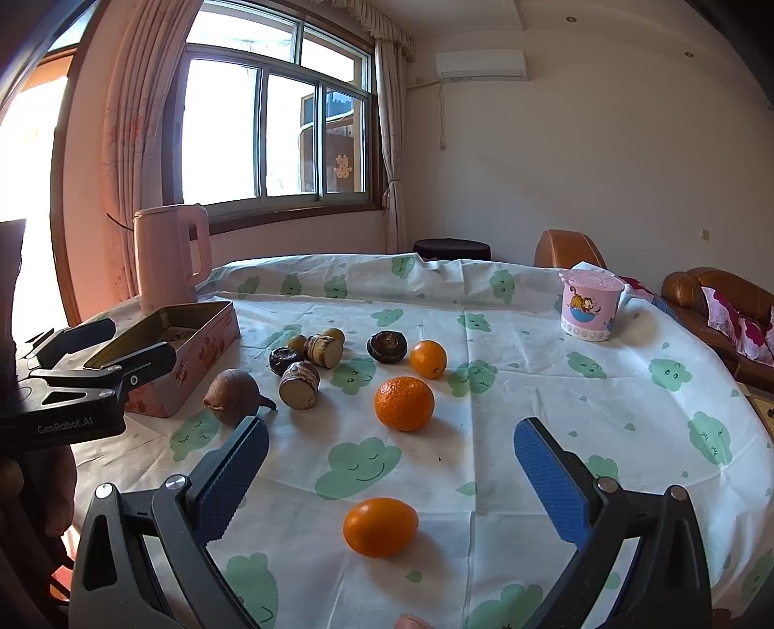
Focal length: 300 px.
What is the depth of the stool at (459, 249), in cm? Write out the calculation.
True span: about 57.3 cm
Opposite edges: (413, 249), (490, 249)
Apparent span = 490 - 413 = 77 px
Distance from the camera = focal length * true span / apparent span = 300 * 57.3 / 77 = 223.2 cm
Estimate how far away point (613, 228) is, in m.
1.83
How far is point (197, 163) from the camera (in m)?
1.04
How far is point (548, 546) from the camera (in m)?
0.12
